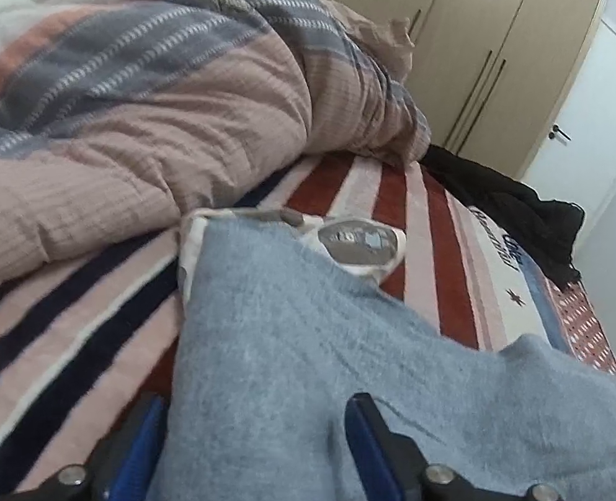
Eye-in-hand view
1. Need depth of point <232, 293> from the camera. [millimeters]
132 mm.
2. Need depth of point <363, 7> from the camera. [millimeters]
1635 mm.
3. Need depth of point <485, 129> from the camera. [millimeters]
1851 mm.
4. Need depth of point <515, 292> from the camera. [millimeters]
730 mm.
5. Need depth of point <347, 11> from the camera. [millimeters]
748 mm.
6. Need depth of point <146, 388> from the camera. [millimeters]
272 mm.
